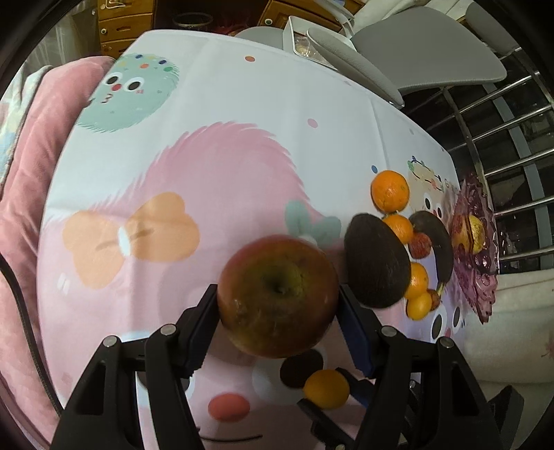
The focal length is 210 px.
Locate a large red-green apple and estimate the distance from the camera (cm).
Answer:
[279, 294], 8.6 cm

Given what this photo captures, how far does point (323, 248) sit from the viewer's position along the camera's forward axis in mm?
176

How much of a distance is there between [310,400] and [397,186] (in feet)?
0.659

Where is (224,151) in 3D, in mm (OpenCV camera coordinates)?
(-41, -66, 157)

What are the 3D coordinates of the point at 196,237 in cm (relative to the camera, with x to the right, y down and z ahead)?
(-5.5, 0.2, 14.0)

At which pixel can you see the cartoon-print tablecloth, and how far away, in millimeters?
[208,156], 151 millimeters

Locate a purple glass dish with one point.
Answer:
[480,280]

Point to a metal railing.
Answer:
(511, 124)

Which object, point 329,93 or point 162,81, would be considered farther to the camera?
point 329,93

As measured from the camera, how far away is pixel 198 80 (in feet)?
0.515

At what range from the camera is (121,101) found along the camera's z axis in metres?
0.125

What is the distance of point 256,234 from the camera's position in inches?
6.16

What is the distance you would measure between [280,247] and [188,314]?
0.051 meters

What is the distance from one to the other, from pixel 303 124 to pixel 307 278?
0.545 ft

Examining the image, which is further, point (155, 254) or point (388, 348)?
point (155, 254)

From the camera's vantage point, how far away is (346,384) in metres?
0.111

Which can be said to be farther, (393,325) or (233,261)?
(393,325)

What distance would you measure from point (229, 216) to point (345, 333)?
10.8 centimetres

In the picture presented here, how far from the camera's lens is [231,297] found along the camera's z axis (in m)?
0.088

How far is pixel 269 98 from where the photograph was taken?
0.183m

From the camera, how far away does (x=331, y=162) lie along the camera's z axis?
0.196m

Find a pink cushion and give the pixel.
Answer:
(28,166)
